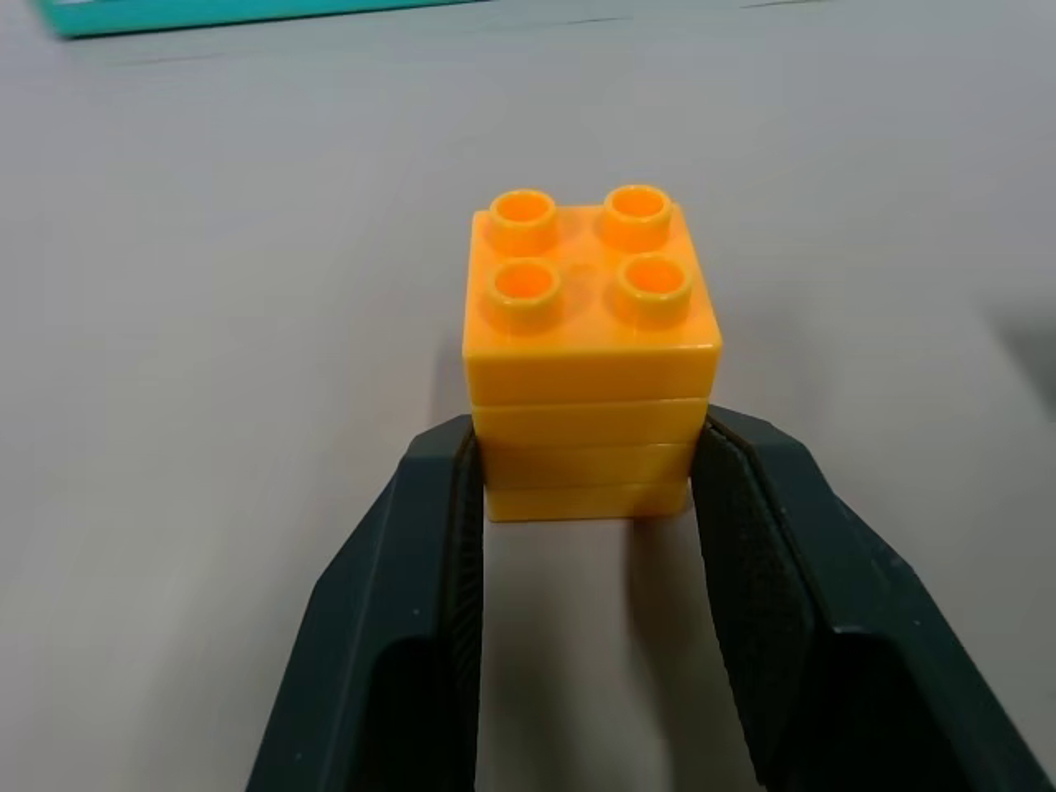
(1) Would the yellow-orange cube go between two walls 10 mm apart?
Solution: No.
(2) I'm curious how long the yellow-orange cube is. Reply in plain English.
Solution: Lengthwise, the yellow-orange cube comes in at around 47 mm.
